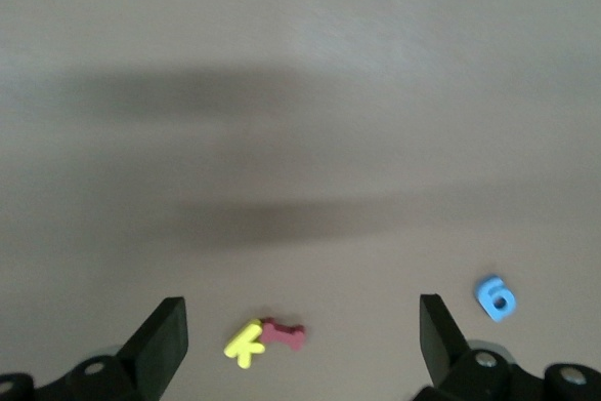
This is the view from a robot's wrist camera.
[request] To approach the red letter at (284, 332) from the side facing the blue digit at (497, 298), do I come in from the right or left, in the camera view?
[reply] right
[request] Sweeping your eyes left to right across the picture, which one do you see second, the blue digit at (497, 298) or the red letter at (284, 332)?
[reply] the blue digit
